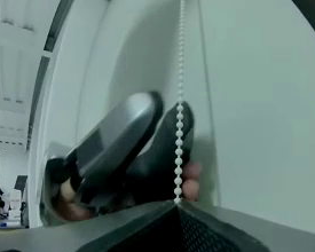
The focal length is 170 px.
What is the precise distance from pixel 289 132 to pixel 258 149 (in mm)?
40

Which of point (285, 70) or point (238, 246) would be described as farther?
point (285, 70)

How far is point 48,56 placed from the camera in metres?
1.75

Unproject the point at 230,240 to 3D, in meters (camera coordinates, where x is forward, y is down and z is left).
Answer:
(0.061, 0.049, -0.029)

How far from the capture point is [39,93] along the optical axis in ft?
7.79

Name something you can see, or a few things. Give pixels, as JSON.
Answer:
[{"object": "beads", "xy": [179, 136]}]

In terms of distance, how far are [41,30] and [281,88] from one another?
203.4cm

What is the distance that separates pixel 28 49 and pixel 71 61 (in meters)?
1.43

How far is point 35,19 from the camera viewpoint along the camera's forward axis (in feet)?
4.39

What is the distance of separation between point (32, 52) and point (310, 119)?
7.712ft

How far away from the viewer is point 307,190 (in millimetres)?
129

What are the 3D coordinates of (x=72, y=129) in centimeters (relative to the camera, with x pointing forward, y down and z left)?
(71.0, 1.9, 35.8)

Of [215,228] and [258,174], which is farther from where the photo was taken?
[258,174]

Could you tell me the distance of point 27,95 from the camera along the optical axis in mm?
2380

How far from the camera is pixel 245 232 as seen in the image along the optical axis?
2.59 inches

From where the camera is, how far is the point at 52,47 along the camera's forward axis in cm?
169.7

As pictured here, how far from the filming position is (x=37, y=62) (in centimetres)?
182.4
